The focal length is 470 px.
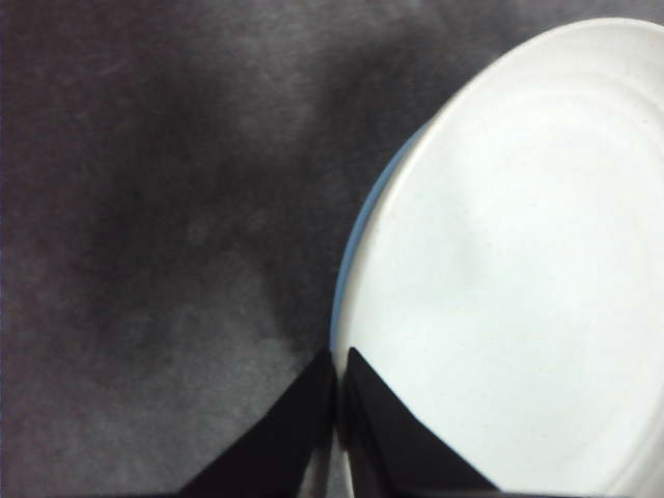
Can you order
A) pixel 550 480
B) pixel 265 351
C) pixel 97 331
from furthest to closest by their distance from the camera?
pixel 550 480, pixel 265 351, pixel 97 331

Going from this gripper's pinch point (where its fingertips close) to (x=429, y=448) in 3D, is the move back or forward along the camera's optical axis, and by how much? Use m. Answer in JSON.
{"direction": "back", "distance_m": 0.047}

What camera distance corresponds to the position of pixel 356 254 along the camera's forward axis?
129 millimetres

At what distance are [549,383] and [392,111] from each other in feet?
0.410

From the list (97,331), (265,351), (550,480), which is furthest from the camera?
(550,480)

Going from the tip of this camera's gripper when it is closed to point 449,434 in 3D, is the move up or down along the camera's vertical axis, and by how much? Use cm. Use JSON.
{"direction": "down", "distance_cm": 3.4}

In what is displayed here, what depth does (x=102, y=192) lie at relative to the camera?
148 millimetres

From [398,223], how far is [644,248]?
12.4 centimetres

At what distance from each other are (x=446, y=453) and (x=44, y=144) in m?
0.142

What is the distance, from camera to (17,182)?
14.0 cm

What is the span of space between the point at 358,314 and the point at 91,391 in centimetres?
8.4

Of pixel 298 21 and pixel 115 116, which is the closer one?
pixel 115 116

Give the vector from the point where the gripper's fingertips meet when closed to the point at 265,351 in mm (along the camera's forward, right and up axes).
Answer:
(42, -27, -6)

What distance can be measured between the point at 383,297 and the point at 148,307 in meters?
0.075

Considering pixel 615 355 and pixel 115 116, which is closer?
pixel 115 116

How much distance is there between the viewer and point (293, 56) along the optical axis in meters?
0.173

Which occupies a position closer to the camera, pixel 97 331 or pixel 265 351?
pixel 97 331

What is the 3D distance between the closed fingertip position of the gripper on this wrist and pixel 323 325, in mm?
51

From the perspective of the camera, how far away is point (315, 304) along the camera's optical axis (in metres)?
0.173

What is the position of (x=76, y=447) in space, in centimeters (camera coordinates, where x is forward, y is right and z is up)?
(14.1, -7.9, -5.9)

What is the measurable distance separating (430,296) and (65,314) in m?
0.114

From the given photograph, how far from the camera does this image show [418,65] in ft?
0.632

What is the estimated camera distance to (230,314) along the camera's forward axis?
161 mm

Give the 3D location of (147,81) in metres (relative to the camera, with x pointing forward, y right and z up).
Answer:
(0.154, -0.063, 0.055)

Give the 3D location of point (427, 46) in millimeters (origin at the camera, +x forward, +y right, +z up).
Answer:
(195, 36, 84)

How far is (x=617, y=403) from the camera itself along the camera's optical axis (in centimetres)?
20.7

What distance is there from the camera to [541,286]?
18.3 centimetres
